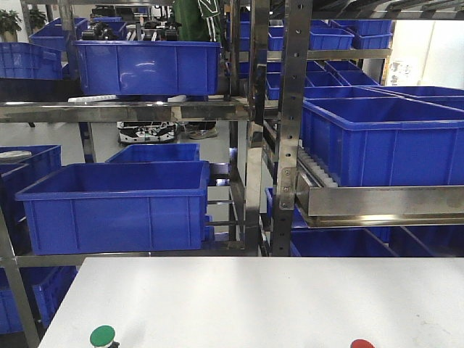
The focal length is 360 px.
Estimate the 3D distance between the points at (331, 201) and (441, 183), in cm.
26.0
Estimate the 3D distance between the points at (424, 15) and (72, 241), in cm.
159.4
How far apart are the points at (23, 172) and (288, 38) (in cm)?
92.9
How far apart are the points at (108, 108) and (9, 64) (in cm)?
60.1
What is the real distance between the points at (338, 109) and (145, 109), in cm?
70.0
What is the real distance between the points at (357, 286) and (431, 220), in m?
0.265
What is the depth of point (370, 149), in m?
0.806
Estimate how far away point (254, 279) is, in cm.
79.9
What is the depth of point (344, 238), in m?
1.456
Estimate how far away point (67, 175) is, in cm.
115.3
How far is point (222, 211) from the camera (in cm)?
238.8
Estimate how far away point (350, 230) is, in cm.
145.6
